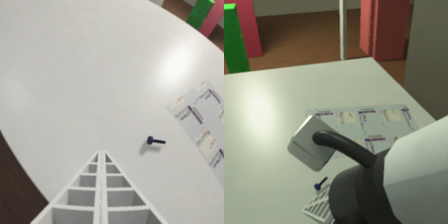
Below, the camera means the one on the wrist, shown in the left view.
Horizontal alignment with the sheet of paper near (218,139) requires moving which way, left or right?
Right.

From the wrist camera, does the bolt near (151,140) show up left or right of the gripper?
Right.

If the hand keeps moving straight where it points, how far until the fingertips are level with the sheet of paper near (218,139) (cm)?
~12.7 cm.

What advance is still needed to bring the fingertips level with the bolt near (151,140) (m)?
~0.089 m.

